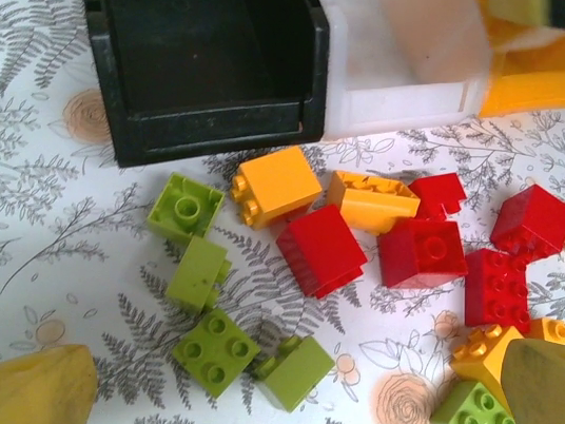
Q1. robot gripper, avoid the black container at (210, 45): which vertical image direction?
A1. down

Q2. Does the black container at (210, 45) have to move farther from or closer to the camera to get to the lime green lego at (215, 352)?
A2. closer

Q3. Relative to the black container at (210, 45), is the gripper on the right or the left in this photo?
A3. right

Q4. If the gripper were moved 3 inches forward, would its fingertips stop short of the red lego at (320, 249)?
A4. yes

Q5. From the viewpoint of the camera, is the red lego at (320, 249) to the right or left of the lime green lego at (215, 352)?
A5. right

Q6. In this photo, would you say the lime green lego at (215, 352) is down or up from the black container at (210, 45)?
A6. down

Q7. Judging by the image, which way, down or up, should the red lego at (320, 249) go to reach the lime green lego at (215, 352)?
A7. down

